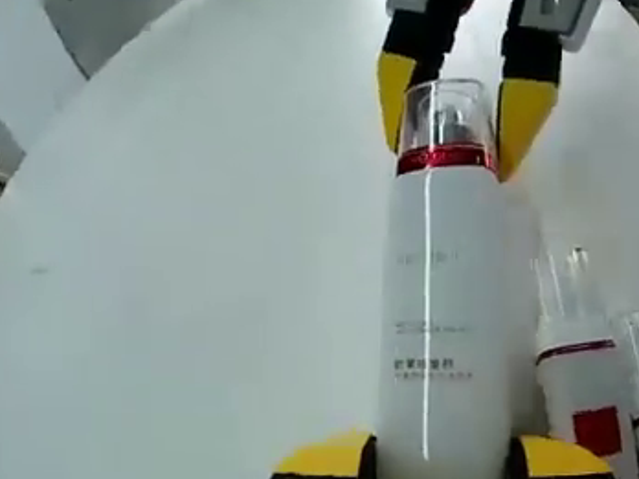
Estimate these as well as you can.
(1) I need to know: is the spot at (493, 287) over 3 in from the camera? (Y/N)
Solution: Y
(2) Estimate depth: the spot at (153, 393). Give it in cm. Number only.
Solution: 19.7
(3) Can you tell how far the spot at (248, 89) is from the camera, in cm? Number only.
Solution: 36.8
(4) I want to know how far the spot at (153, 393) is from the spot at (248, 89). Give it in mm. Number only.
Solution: 289
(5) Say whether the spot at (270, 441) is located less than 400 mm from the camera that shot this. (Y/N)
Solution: Y
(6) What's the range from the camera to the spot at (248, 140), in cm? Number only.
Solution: 30.2
